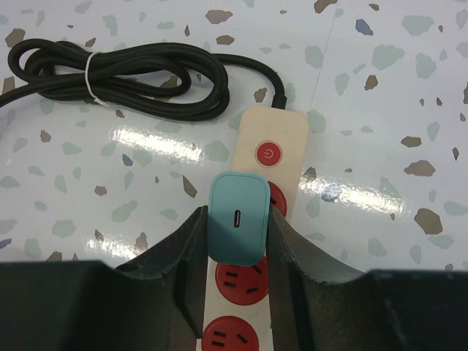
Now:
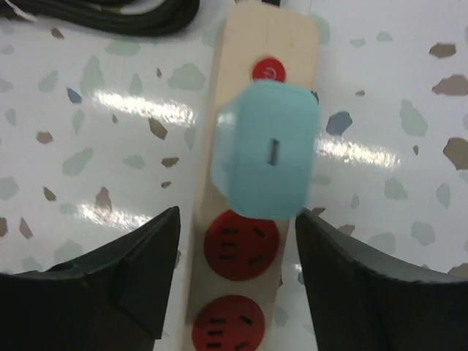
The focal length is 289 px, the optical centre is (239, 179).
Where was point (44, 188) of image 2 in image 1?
[96, 230]
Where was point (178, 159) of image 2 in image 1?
hidden
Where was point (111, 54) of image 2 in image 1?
[158, 131]
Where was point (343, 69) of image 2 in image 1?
[335, 151]
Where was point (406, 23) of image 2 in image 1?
[383, 120]
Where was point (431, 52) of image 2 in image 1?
[402, 142]
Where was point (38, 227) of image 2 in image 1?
hidden
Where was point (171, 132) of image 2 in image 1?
[200, 193]
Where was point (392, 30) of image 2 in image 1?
[372, 124]
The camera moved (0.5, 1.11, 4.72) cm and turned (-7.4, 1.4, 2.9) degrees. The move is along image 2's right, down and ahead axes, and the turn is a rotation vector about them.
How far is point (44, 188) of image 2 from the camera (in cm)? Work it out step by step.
In image 1: (96, 230)
Lens distortion: small
Without the rotation = (96, 230) rotated by (7.4, -1.4, -2.9) degrees = (91, 200)
Shift in x = 91 - 44 = 47 px
Pixels from centre = 91 - 239 = -148 px
Depth = (focal length * move right - pixels from centre * move ahead) / shift = (289 * 0.5 - (-148) * 4.72) / 47 = (144.5 - (-698.56)) / 47 = 843.06 / 47 = 17.9 cm
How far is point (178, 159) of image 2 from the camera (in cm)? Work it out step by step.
In image 1: hidden, so can't triangulate
Depth: about 17.2 cm
